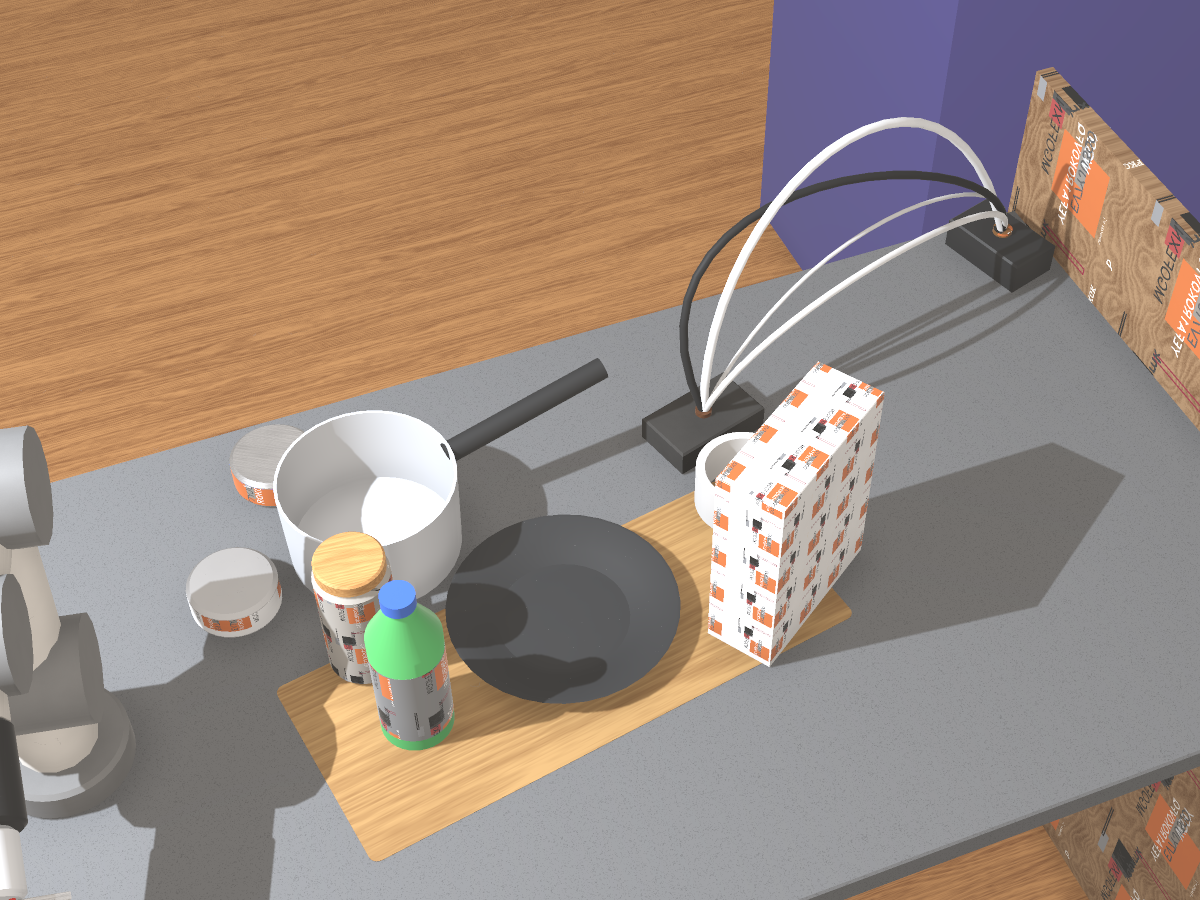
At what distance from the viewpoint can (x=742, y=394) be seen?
178.6 centimetres

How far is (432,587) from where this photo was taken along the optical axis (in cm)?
166.2

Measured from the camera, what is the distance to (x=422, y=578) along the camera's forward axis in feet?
5.381

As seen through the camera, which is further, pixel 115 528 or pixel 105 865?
pixel 115 528

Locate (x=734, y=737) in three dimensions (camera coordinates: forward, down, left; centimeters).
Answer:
(155.1, 25.3, -11.8)

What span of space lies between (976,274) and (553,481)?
0.547 m

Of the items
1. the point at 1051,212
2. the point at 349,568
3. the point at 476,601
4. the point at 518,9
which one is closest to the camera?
the point at 349,568

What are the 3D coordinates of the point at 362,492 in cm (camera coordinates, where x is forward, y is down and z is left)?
(174.1, 4.2, 23.4)

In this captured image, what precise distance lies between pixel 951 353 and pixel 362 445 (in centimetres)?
62.7

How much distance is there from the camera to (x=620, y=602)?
1645mm

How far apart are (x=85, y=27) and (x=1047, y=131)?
2460mm

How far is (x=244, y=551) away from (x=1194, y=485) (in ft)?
3.030

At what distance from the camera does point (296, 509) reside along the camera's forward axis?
1.702m

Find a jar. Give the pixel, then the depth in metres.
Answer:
[348, 598], 1.498 metres

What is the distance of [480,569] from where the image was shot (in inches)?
65.29

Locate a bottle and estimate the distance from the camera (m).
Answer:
(409, 669), 1.455 m

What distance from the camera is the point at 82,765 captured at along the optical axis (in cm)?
150.1

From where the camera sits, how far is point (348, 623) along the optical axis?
1.518 m

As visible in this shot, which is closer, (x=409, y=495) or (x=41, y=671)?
(x=41, y=671)
